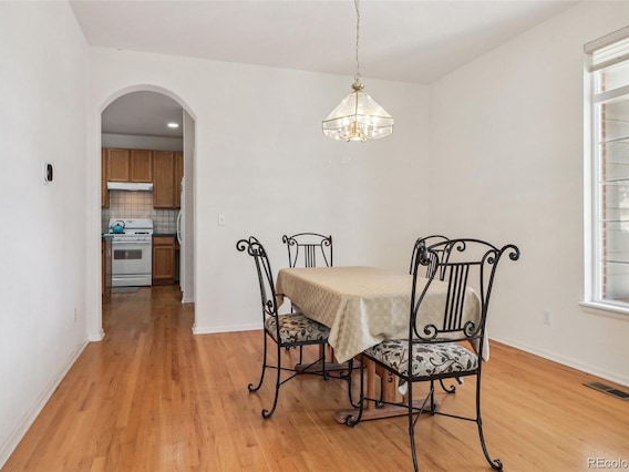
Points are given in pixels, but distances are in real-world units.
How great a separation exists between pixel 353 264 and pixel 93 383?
283 centimetres

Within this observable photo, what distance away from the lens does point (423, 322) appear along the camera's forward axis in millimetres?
2050

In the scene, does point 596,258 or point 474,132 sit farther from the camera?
point 474,132

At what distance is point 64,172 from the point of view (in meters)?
2.97

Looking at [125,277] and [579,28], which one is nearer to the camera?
[579,28]

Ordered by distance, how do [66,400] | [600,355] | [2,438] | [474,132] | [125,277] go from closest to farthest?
[2,438] → [66,400] → [600,355] → [474,132] → [125,277]

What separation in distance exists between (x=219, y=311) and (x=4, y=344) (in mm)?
2453

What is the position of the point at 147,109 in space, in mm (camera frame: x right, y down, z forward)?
(-2373, -1804, 5976)

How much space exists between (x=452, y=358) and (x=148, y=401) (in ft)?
5.71

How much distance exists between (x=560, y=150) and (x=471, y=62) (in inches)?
59.1

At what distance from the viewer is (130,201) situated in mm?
7726

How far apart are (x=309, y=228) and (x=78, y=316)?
2.32 m

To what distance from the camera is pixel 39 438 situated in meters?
2.02

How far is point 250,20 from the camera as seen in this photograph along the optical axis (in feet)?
11.2

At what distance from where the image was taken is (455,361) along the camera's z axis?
6.23 feet

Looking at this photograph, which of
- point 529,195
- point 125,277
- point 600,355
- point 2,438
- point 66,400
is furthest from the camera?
point 125,277

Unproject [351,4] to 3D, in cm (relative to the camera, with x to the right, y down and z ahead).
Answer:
(27, -171, 315)

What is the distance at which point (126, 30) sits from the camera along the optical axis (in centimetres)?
353

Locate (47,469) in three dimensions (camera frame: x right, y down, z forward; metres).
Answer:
(-1.13, 0.98, 1.76)

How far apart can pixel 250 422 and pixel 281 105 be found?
128 inches

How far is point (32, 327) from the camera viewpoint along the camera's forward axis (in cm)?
224

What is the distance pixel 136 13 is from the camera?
3251 millimetres
